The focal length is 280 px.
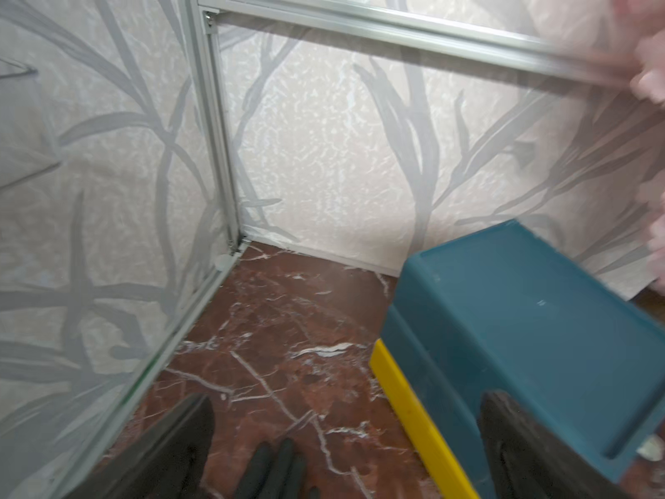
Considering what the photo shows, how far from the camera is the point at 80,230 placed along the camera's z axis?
1.089 feet

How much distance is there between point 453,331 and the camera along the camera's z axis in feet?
0.82

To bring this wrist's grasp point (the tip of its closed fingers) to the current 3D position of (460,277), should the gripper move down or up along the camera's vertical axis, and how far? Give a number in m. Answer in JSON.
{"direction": "up", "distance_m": 0.024}

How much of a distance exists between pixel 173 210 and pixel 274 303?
0.718ft

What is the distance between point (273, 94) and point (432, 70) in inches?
9.71

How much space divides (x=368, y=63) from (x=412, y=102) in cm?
8.3

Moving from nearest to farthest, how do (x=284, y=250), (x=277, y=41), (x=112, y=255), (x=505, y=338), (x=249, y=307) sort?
(x=505, y=338) < (x=112, y=255) < (x=277, y=41) < (x=249, y=307) < (x=284, y=250)

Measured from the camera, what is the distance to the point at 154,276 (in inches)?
17.95

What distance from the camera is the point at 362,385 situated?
41.9 cm

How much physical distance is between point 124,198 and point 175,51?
20.3cm

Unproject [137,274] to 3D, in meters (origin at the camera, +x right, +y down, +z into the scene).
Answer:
(-0.284, 0.034, 0.423)

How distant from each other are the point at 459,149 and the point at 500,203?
122 millimetres

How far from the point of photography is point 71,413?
369 millimetres

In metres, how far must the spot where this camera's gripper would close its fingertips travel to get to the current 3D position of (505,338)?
0.20

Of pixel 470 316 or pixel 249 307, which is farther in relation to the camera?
pixel 249 307

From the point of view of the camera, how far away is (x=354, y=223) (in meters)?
0.57

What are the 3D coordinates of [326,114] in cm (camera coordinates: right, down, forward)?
(-0.9, -20.5, 45.5)

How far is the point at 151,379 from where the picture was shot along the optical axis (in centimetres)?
40.3

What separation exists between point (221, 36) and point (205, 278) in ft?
1.31

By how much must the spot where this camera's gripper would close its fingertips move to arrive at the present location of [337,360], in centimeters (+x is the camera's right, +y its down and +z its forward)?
(0.4, 11.4, 34.8)

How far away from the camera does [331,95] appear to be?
436 millimetres

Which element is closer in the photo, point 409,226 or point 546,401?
point 546,401

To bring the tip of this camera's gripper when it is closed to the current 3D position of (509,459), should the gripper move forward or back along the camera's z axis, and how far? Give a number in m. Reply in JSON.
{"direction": "back", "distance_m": 0.018}

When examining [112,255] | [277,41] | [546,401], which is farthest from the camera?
[277,41]

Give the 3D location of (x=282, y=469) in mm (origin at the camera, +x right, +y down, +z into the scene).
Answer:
(-57, 236, 324)

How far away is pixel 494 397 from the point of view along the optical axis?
8.4cm

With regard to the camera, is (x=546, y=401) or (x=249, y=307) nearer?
(x=546, y=401)
